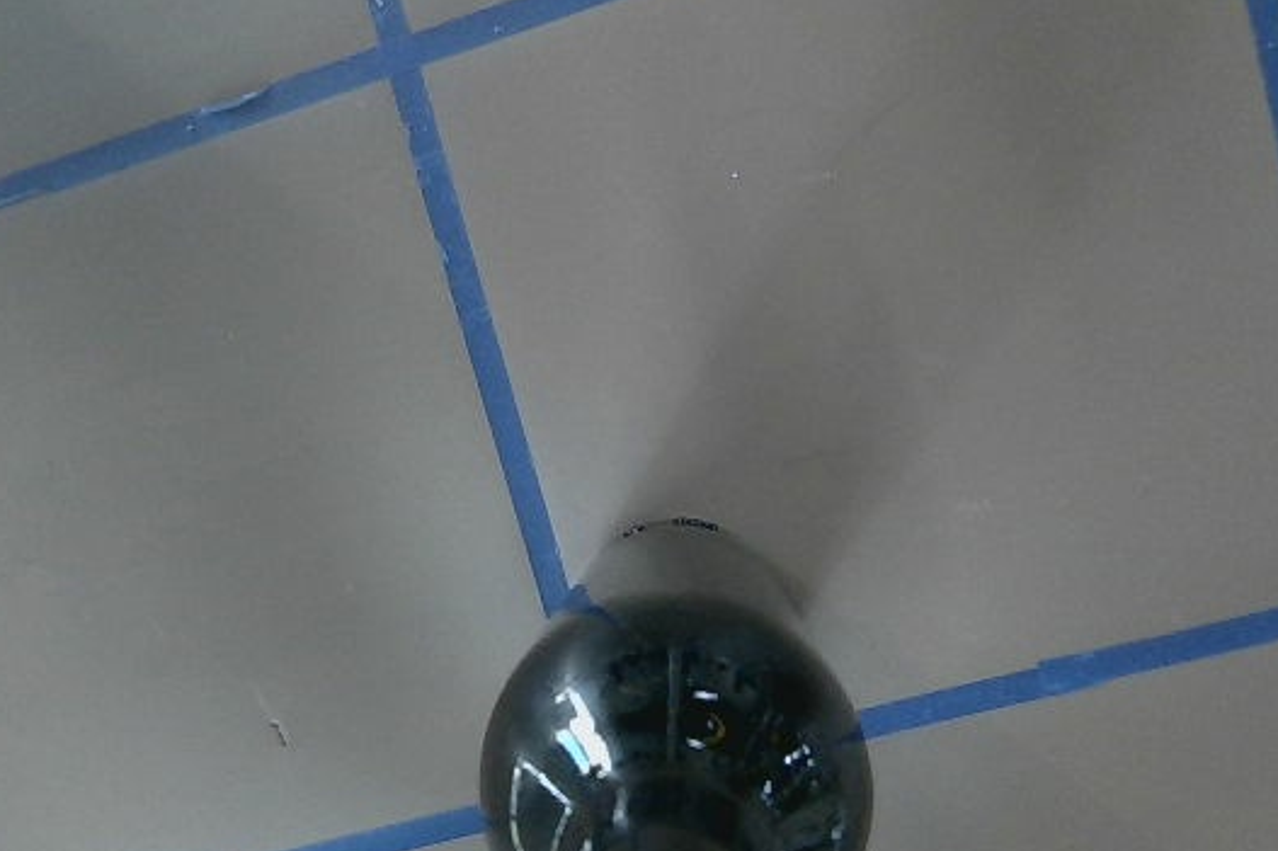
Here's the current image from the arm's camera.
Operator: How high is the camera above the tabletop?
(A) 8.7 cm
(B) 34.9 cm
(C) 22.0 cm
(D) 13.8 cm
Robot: B
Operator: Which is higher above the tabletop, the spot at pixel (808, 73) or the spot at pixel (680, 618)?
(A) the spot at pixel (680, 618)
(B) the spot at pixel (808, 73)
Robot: A
